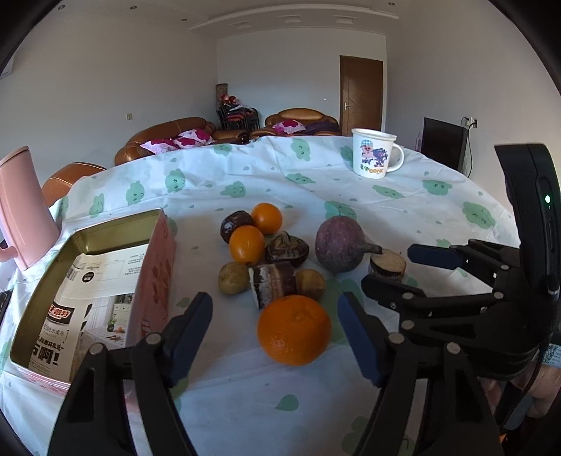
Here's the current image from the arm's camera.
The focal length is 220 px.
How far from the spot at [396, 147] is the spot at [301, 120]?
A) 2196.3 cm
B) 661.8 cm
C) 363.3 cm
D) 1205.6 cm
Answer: C
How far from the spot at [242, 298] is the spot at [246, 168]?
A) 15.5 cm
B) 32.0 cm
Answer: B
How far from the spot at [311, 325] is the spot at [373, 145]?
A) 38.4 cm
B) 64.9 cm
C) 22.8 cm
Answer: A
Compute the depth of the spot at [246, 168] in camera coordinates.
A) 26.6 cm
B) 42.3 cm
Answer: B
